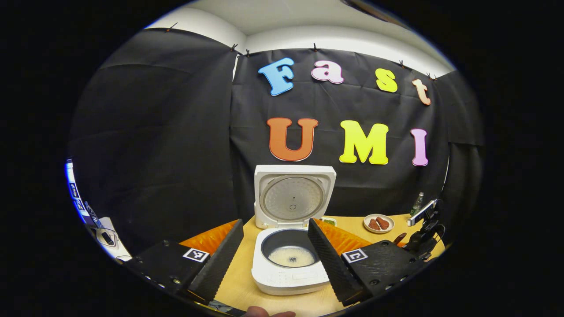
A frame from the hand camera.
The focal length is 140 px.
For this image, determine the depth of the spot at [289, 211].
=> Roughly 41.3cm.
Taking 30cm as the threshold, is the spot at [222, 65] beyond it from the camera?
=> Yes.
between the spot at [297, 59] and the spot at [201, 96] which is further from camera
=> The spot at [297, 59].
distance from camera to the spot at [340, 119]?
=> Roughly 77.6cm.
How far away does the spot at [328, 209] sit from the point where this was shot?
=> Roughly 81.6cm.
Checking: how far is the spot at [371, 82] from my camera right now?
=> Roughly 67.0cm.
